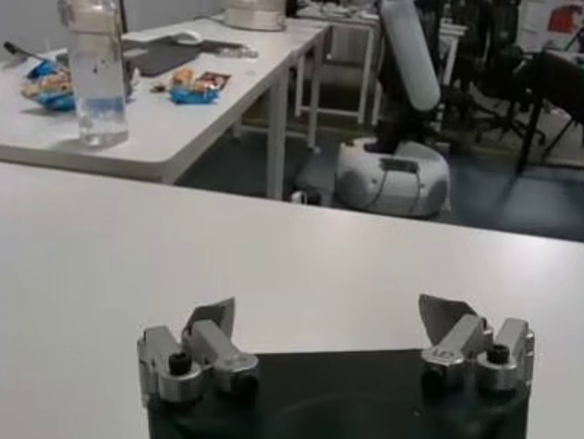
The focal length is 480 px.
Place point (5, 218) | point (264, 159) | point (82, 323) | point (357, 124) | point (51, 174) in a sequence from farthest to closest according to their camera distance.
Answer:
point (357, 124) > point (264, 159) > point (51, 174) > point (5, 218) > point (82, 323)

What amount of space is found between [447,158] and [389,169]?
3.839 ft

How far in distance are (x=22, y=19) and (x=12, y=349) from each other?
233.0 centimetres

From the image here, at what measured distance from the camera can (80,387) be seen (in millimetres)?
342

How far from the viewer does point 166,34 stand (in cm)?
180.5

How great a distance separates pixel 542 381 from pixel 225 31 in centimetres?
199.0

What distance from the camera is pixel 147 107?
0.953 meters

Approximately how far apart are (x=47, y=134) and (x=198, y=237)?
391 millimetres

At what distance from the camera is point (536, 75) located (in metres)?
2.672

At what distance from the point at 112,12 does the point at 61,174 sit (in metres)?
0.239

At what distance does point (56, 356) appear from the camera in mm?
367

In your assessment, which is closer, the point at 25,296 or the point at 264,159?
the point at 25,296

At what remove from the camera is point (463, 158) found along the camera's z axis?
3.191 metres

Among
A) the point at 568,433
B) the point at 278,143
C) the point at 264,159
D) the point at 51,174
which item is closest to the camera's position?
the point at 568,433

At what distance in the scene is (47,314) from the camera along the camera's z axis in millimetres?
407

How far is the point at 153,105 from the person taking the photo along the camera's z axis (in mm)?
957

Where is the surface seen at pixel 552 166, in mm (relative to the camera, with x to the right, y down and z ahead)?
(1781, -360, 3139)

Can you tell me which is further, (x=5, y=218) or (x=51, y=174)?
(x=51, y=174)

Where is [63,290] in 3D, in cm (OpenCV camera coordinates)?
(-19.6, 6.2, 43.6)

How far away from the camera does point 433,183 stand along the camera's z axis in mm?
2196

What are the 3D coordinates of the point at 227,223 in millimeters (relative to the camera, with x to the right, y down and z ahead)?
(-71, 5, 556)

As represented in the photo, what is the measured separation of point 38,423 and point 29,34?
7.959ft

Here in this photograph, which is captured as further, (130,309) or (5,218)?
(5,218)
